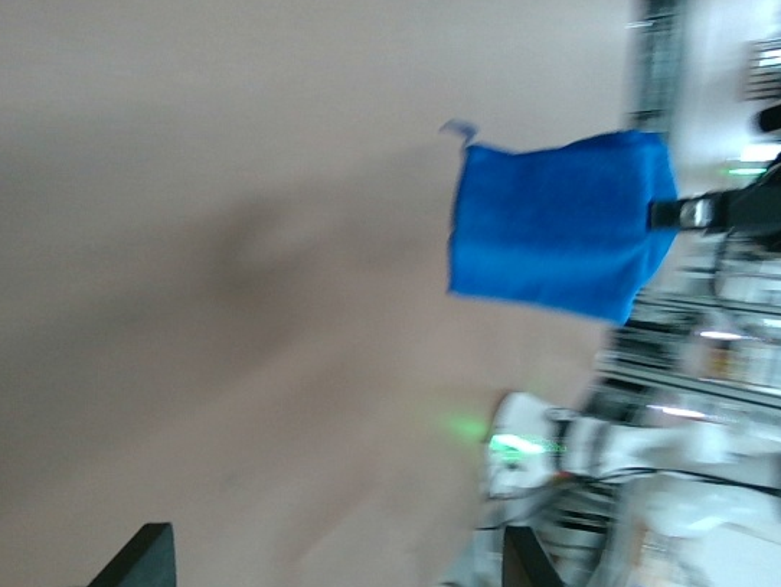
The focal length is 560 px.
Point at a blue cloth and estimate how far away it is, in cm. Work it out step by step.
Pixel: (549, 230)
Edge pixels: (457, 195), (673, 236)
Span in the image = sqrt((673 - 457)^2 + (236 - 195)^2) = 220 px
Real span ≈ 16.0 cm
Distance from the camera = focal length * real span / span in the image = 560 * 16.0 / 220 = 40.7 cm
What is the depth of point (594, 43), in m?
1.23
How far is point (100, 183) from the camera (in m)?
0.43
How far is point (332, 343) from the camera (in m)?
0.69
